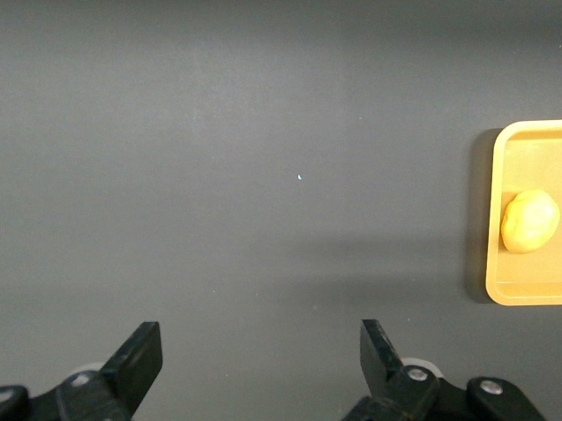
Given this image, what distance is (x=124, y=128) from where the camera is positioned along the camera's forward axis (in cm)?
50.2

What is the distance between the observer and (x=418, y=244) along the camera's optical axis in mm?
514

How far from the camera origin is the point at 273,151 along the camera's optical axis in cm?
50.1

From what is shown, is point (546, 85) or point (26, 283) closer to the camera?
point (546, 85)

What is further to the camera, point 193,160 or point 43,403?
point 193,160

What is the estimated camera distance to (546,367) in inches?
21.15

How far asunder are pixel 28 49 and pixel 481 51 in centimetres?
64.0

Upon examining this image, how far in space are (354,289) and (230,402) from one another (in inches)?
10.98

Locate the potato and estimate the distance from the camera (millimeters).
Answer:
(530, 221), 450 millimeters

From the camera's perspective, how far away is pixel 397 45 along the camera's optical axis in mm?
475

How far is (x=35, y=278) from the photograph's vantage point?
1.770ft

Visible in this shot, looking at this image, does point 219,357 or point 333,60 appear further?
point 219,357

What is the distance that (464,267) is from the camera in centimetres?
51.8

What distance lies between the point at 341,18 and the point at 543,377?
2.083 ft

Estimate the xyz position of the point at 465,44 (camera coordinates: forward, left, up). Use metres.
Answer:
(0.473, -0.257, 0.231)

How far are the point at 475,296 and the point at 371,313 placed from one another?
0.163m

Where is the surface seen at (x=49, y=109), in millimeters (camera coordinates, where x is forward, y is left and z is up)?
(501, 339, 148)

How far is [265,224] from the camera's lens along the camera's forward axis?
517mm
